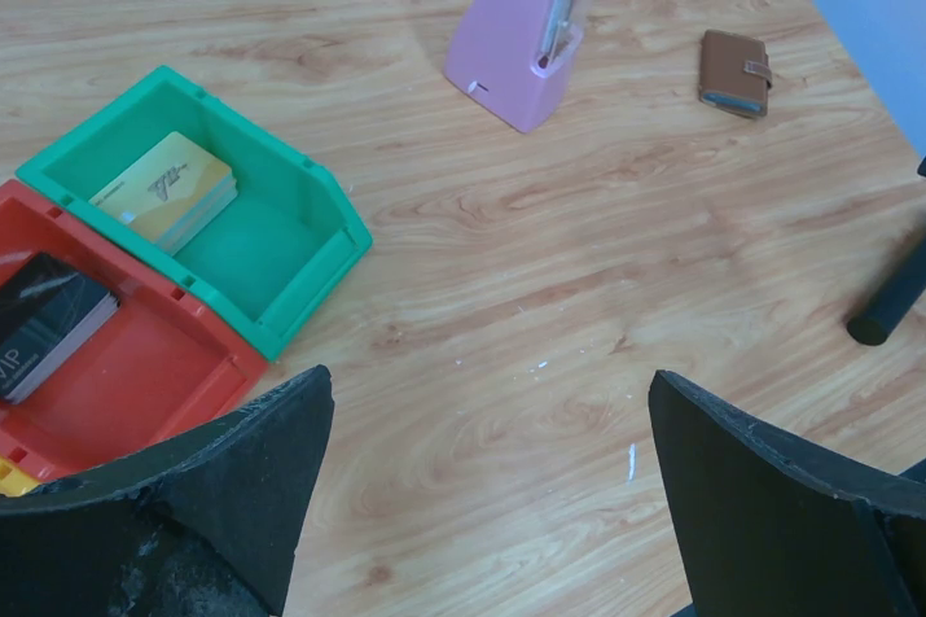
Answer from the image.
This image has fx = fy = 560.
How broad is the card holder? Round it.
Best guess: 0.08 m.
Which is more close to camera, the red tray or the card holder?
Looks like the red tray.
